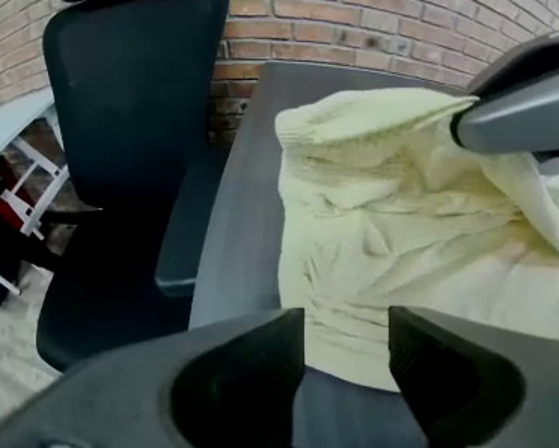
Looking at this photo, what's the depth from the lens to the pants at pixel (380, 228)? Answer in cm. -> 19.2
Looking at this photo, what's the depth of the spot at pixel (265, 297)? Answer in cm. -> 18.2
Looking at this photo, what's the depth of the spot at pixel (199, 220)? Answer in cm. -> 25.6
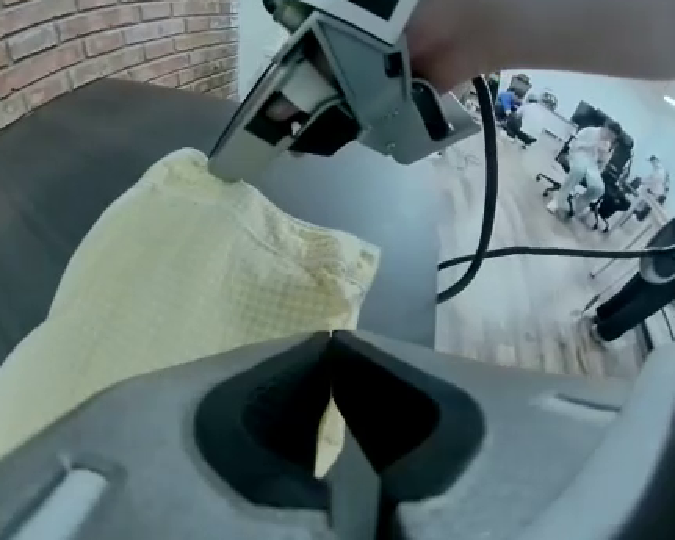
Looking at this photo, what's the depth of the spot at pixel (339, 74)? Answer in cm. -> 7.5
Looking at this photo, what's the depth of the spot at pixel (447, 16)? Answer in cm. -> 6.3
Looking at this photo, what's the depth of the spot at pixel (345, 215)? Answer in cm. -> 22.5
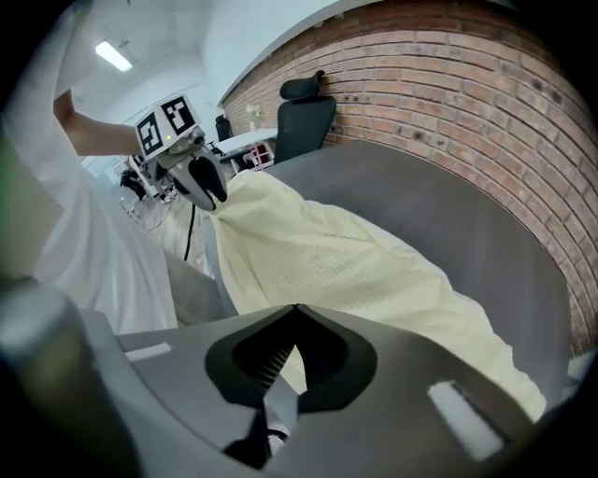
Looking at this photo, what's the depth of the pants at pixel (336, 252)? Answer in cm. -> 20.5
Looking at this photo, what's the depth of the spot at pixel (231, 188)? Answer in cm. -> 34.4
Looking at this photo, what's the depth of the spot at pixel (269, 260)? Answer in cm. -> 22.2
